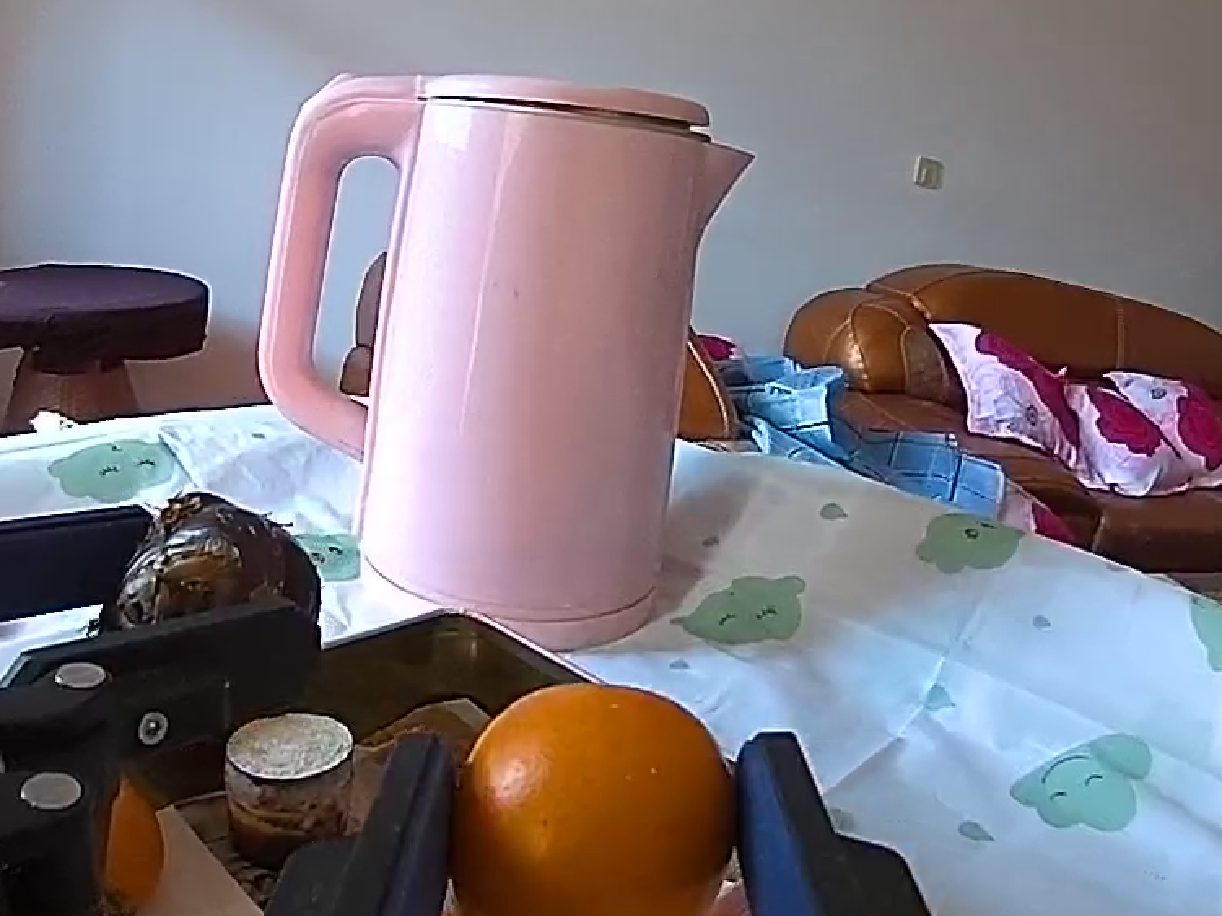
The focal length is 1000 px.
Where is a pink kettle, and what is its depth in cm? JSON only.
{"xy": [508, 435], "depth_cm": 39.4}
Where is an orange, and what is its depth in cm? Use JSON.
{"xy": [597, 809], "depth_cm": 10.8}
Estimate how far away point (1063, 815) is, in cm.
33.5
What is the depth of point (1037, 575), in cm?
42.6
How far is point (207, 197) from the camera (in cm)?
222.8
